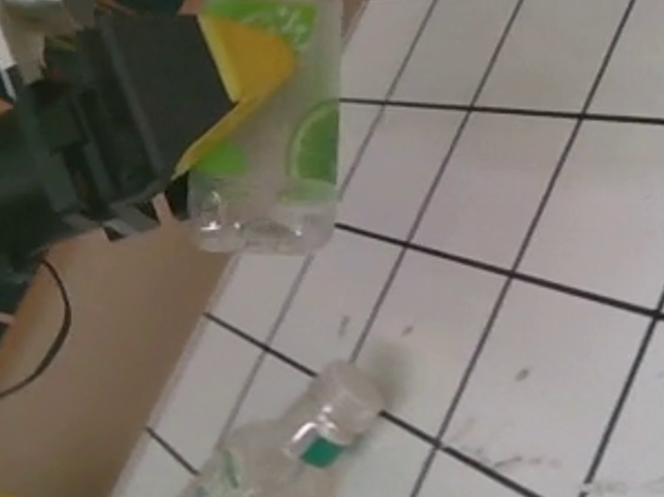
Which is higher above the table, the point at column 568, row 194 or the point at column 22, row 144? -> point at column 22, row 144
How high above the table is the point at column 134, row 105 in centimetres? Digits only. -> 24.0
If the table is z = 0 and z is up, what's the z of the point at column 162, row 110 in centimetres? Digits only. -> 23.2
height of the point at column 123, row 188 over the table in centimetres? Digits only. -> 22.8
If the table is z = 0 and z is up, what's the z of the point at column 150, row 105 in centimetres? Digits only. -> 23.6
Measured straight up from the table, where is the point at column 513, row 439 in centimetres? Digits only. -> 0.0
